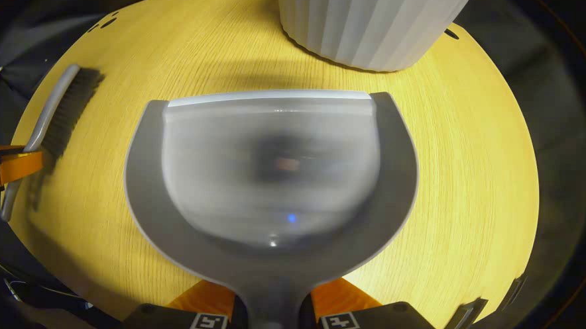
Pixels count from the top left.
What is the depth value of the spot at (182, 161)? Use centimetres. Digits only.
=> 15.1
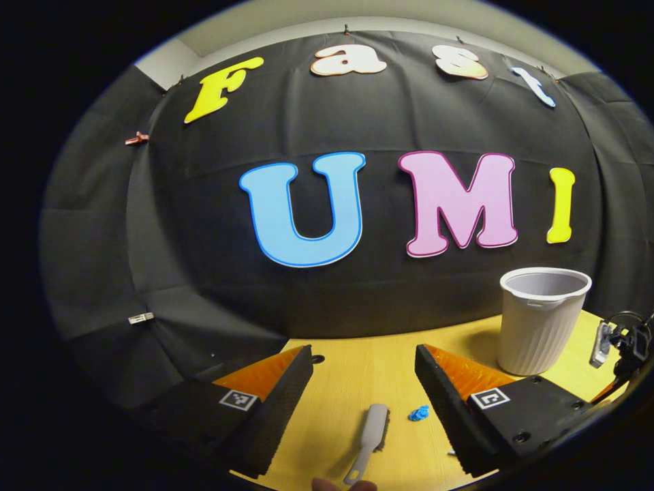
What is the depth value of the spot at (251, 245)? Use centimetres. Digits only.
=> 55.9
